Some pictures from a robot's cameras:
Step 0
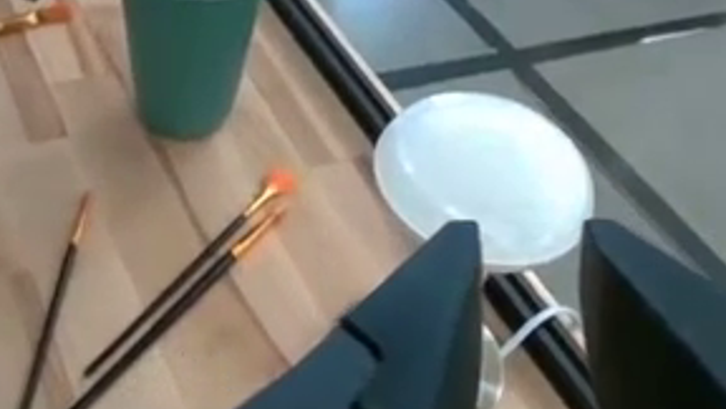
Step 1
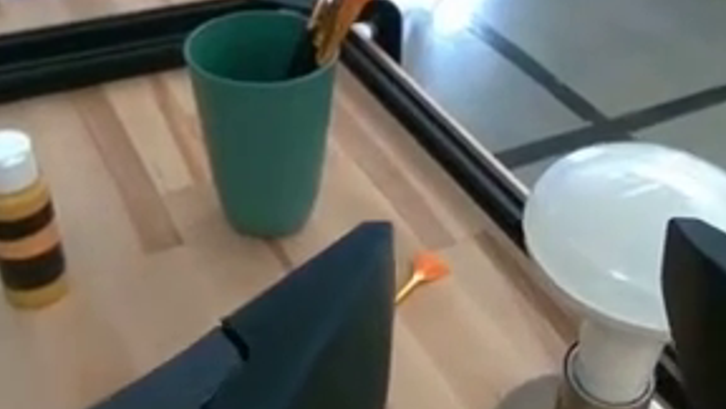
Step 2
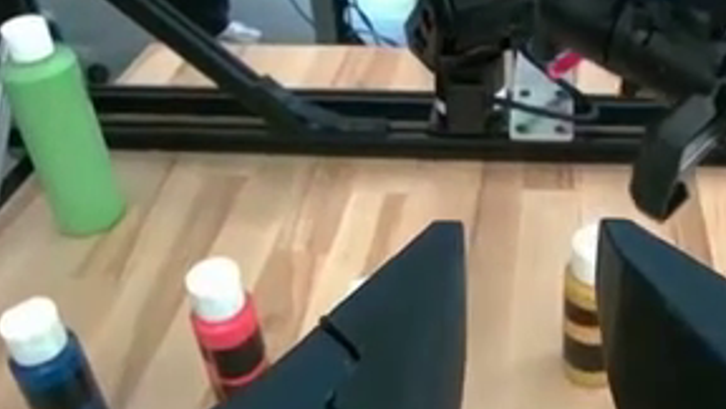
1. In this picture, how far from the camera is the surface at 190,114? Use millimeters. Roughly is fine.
Approximately 740 mm
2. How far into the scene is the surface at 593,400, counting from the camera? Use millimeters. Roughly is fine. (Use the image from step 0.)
Approximately 450 mm
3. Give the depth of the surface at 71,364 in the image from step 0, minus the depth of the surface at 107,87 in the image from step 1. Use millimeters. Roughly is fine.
-224 mm
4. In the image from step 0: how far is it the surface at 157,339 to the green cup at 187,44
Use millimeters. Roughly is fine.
Approximately 167 mm
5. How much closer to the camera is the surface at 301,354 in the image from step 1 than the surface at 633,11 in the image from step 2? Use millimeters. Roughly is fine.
329 mm
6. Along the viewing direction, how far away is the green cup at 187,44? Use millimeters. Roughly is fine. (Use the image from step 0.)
Approximately 490 mm
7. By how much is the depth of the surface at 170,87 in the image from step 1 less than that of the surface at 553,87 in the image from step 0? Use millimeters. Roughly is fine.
1482 mm
